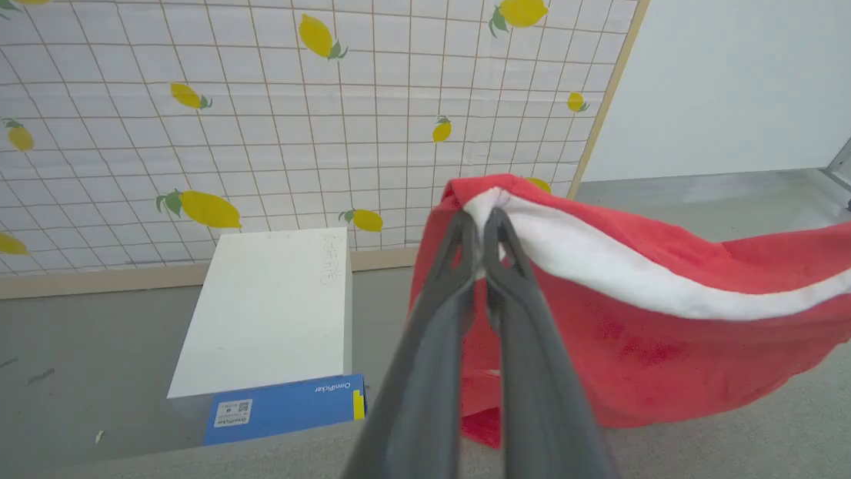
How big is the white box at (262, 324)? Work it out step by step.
True size ≈ 23.5 cm
Edge pixels: (188, 329), (352, 319)
Size in the image = sqrt((352 - 188)^2 + (329 - 319)^2) = 164 px
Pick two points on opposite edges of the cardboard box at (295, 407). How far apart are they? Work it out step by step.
True size ≈ 19.1 cm
Edge pixels: (207, 420), (364, 398)
Size in the image = sqrt((364 - 207)^2 + (420 - 398)^2) = 159 px
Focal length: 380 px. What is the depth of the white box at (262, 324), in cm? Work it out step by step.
Distance = focal length * true size / size in the image = 380 * 23.5 / 164 = 54.5 cm
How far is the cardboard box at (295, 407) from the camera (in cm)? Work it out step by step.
Distance = focal length * true size / size in the image = 380 * 19.1 / 159 = 45.6 cm
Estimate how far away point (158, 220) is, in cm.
62.1
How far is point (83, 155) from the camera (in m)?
0.519
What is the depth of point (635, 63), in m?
0.847
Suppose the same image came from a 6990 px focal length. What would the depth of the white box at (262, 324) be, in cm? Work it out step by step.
Distance = focal length * true size / size in the image = 6990 * 23.5 / 164 = 1001.6 cm
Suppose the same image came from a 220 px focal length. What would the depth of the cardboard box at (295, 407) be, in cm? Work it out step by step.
Distance = focal length * true size / size in the image = 220 * 19.1 / 159 = 26.4 cm
